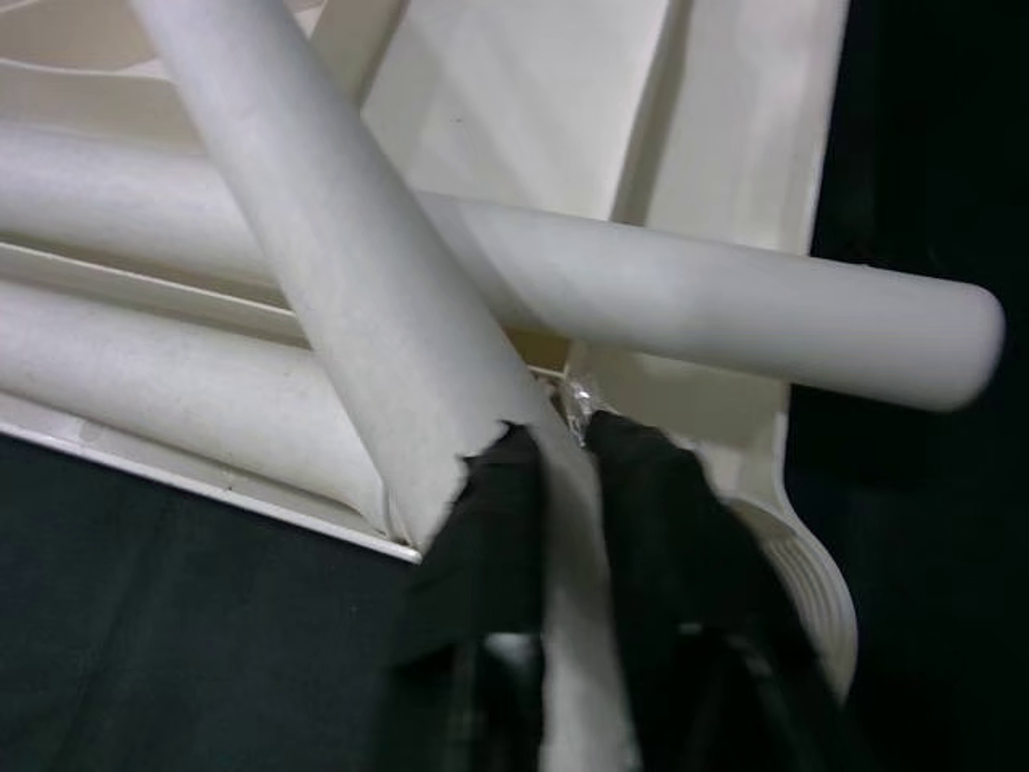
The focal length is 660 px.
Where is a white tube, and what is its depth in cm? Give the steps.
Position in the image: (415, 354)
Edge pixels: (343, 401), (493, 321)
Apparent size = √((493 − 343)² + (401 − 321)²) = 170 px
True size ≈ 3.4 cm
Depth = focal length × true size ÷ apparent size = 660 × 3.4 ÷ 170 = 13.2 cm
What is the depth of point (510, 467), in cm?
8.8
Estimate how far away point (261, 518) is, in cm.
19.1
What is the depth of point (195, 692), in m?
0.18
